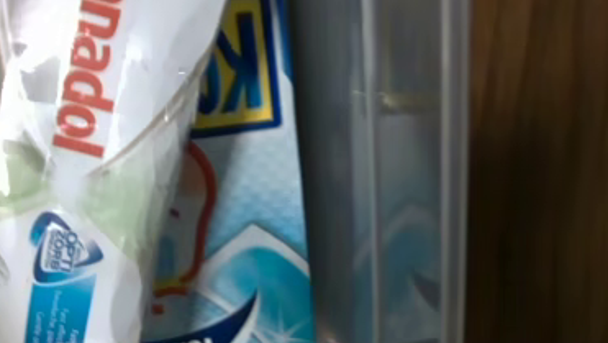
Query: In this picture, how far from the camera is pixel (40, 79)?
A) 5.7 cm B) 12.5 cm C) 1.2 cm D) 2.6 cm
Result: B
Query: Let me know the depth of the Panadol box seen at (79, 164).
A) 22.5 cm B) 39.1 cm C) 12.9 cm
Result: C
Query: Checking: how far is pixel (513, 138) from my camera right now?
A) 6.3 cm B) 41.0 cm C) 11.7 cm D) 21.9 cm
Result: D
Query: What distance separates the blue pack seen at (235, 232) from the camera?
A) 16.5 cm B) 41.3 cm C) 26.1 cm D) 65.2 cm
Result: A
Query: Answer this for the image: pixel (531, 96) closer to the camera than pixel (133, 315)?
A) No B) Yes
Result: A
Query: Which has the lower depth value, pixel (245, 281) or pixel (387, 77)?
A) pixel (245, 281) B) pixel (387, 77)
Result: A
